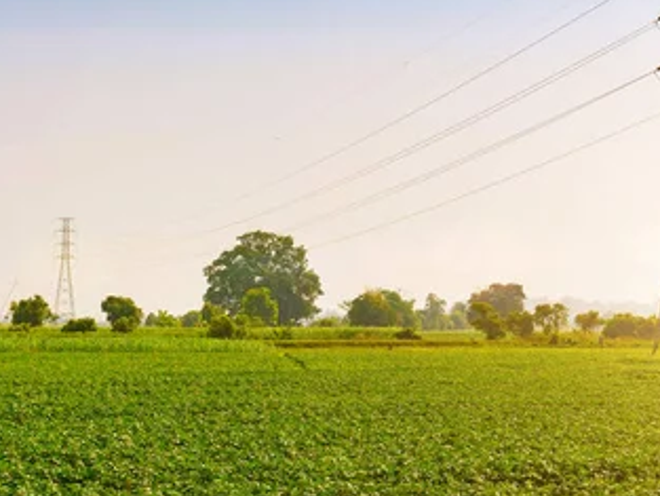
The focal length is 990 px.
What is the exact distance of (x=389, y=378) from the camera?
5090 centimetres

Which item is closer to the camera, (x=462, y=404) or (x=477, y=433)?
(x=477, y=433)

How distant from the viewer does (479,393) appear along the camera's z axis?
42.6m

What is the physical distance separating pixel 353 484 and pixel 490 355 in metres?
56.5

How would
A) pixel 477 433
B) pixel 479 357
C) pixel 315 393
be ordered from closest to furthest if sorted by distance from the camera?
pixel 477 433
pixel 315 393
pixel 479 357

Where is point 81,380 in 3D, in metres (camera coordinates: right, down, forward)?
(-11.98, 6.46, 49.10)

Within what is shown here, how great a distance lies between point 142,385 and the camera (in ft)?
156

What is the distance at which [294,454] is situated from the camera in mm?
25909

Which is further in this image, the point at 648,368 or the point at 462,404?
the point at 648,368

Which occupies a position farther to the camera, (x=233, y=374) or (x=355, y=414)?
(x=233, y=374)

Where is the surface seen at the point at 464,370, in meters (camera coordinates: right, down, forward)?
(7.87, 7.14, 57.39)

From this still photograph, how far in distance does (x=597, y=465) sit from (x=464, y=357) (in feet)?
159

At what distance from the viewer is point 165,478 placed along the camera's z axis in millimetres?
22785

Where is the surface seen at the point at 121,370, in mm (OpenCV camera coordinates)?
(-11769, 6963, 57352)

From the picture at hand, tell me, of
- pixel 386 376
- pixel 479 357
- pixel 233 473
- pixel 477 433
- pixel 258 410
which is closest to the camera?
pixel 233 473

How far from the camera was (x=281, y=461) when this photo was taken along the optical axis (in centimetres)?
2466

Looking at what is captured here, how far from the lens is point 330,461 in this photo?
80.5 feet

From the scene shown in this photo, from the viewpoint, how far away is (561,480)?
23025 mm

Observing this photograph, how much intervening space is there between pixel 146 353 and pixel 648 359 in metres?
38.3

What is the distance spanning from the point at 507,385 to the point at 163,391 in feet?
52.2

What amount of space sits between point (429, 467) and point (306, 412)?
11.9 m

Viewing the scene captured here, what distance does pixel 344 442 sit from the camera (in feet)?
92.3

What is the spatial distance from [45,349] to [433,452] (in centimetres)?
6038
